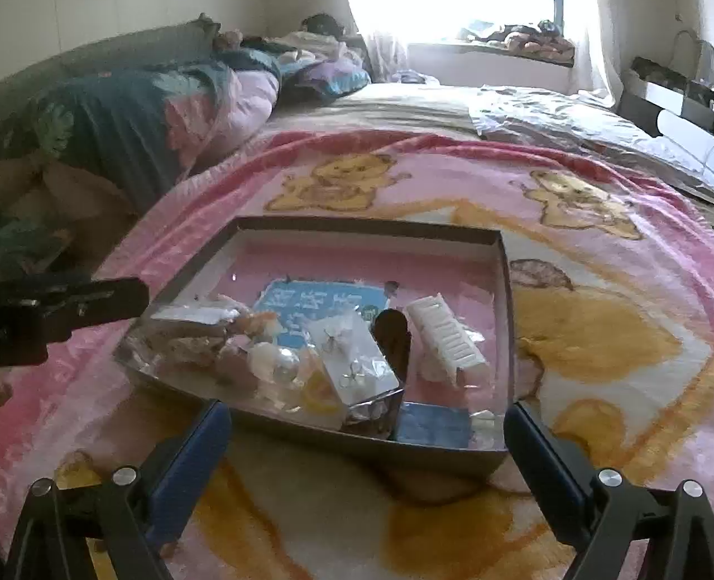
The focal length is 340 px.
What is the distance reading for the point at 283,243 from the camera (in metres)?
0.389

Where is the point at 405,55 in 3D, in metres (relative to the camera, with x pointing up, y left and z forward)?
(1.795, -0.348, 2.150)

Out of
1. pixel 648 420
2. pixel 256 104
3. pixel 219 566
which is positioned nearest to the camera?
pixel 219 566

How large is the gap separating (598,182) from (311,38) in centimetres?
219.1

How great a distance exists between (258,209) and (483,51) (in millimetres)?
2574

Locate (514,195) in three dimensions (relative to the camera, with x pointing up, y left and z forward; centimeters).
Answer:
(13.9, -22.5, 44.3)

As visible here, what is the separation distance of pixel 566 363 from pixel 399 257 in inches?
7.60

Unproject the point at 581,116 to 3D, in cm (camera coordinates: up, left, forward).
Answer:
(65.0, -80.8, 93.2)

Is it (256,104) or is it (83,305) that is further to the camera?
(256,104)

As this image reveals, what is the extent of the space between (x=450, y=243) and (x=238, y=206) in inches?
13.09

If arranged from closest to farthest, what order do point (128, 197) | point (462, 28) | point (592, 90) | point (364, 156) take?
point (128, 197) < point (364, 156) < point (592, 90) < point (462, 28)

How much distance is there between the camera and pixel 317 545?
0.152m

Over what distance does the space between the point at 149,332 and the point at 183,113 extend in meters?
0.450

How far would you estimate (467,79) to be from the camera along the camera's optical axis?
2.205 metres

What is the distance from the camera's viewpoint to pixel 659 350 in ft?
0.708

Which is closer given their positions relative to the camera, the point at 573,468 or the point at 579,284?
the point at 573,468

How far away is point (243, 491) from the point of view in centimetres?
18.0

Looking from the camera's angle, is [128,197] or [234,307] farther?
[128,197]

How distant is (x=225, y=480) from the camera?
18.5 cm

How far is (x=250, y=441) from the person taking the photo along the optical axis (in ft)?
0.681

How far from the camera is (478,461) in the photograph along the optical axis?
6.36 inches

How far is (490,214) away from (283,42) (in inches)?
86.11

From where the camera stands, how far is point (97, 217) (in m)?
0.484
